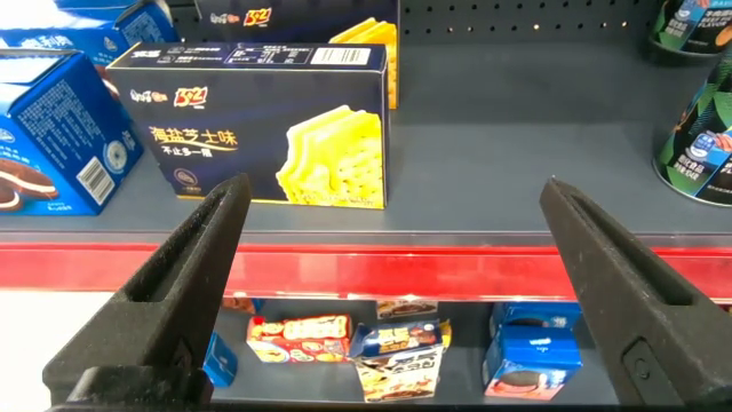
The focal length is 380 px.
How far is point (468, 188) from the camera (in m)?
0.278
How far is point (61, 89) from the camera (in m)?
0.241
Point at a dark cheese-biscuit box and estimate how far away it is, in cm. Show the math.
Pixel: (269, 126)
Edge pixels: (135, 122), (388, 127)
Size in pixels = √((388 − 135)² + (127 − 122)²) = 253 px
Physical size ≈ 15.8 cm
Distance from the camera = focal length × physical size ÷ size in pixels = 380 × 15.8 ÷ 253 = 23.7 cm
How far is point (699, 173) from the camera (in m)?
0.248
